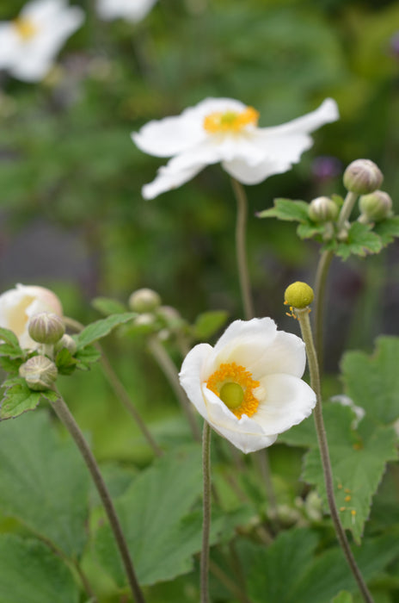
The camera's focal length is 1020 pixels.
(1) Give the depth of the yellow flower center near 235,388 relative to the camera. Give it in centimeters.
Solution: Looks like 29.5cm.
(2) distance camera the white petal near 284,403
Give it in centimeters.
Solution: Its depth is about 28.9cm.
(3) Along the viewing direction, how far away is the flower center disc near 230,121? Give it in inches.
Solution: It's 16.3in away.
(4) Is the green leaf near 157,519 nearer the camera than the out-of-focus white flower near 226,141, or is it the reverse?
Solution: That would be the green leaf.
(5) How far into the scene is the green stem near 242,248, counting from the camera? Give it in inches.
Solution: 15.0in from the camera.
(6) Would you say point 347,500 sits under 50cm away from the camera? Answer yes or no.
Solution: Yes.
